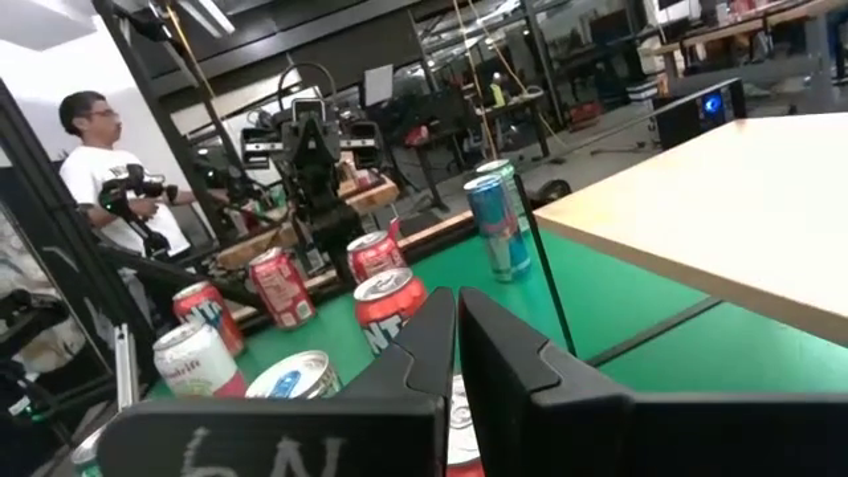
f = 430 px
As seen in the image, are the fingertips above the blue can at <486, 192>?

No.

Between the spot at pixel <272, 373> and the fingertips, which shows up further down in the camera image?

The spot at pixel <272, 373> is further down in the camera image.

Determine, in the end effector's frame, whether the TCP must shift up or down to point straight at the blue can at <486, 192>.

In the gripper frame, the vertical direction toward the blue can at <486, 192> is down.

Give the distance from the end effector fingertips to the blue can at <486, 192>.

Distance from the claw tips to the blue can at <486, 192> is estimated at 43.3 cm.

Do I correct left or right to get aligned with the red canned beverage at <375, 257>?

Aligning the TCP with the red canned beverage at <375, 257> requires a shift to the left.

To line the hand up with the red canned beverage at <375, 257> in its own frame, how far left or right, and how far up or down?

To center the red canned beverage at <375, 257> on the tool axis, the gripper moves 6.5 cm left and 14.7 cm down.

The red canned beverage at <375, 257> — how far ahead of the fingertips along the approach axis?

Projected onto the approach axis, the distance from the fingertips to the red canned beverage at <375, 257> comes to 37.0 cm.

